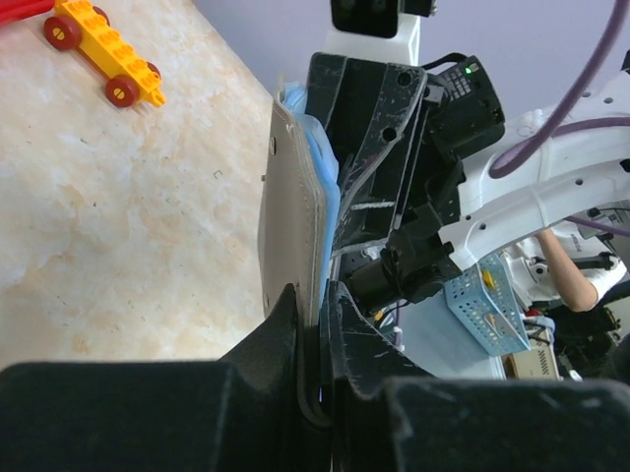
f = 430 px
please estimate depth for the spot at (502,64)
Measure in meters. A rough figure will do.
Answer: 0.67
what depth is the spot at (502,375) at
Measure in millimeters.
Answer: 956
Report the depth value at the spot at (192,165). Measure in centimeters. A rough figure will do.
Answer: 44
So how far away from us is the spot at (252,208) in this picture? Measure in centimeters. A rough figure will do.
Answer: 49
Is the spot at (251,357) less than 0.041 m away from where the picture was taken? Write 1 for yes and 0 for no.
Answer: 0
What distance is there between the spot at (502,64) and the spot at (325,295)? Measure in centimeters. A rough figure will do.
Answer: 68
